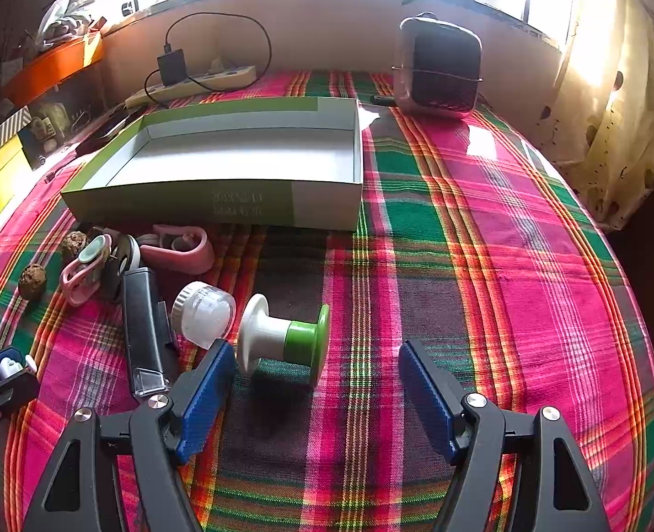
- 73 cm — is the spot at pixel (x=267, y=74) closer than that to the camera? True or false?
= true
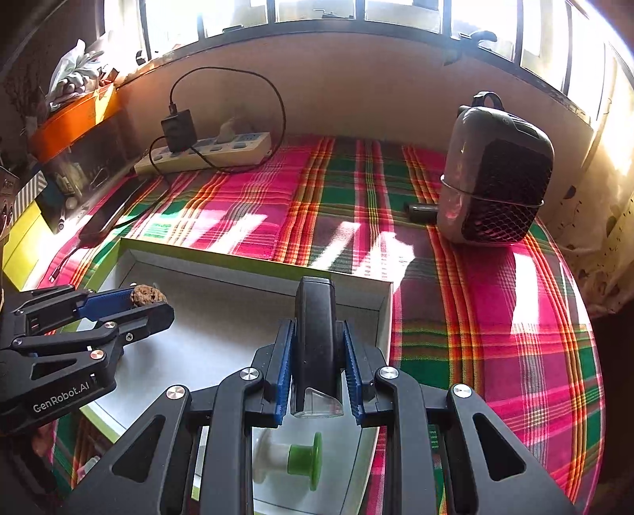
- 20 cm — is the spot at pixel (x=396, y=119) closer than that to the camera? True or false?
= false
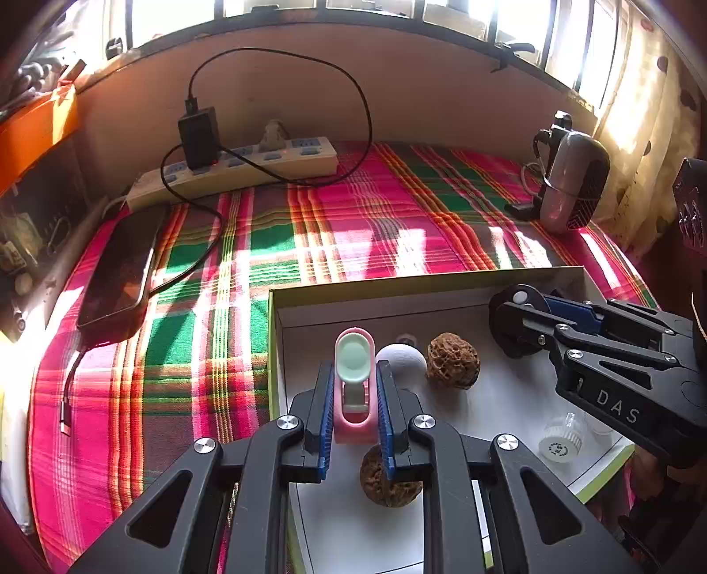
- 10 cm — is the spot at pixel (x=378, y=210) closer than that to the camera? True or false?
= false
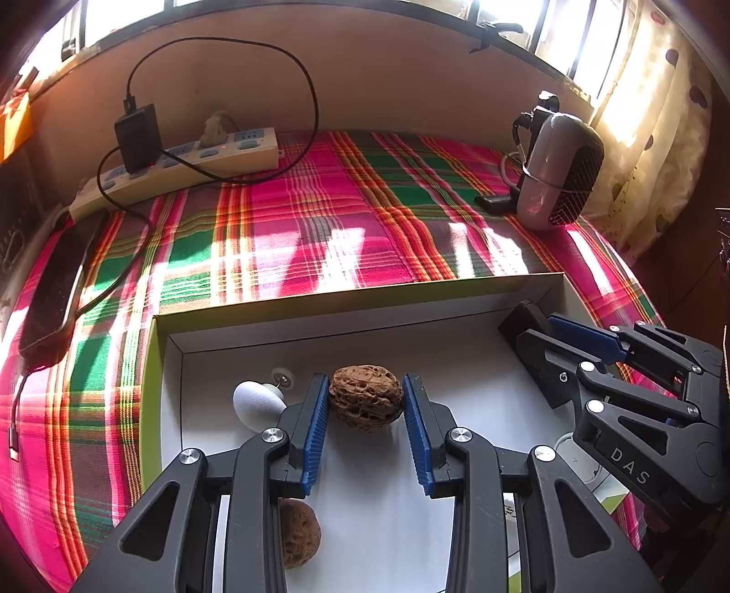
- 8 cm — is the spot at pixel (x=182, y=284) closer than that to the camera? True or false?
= false
